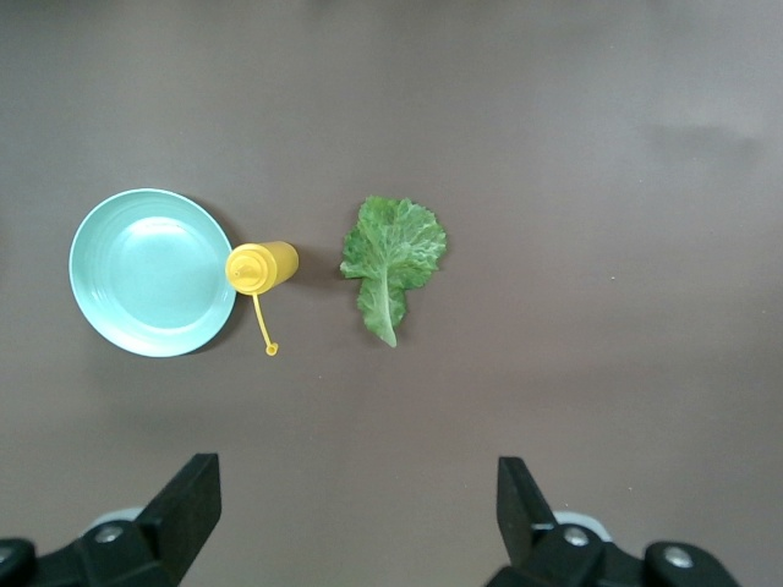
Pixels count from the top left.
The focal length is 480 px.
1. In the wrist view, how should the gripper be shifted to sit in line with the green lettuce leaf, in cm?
1.6 cm right / 7.3 cm up
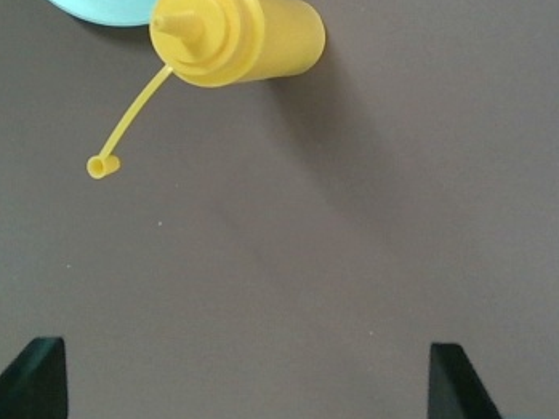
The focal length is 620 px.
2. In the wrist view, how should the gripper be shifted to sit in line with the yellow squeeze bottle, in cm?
1.5 cm left / 8.9 cm up
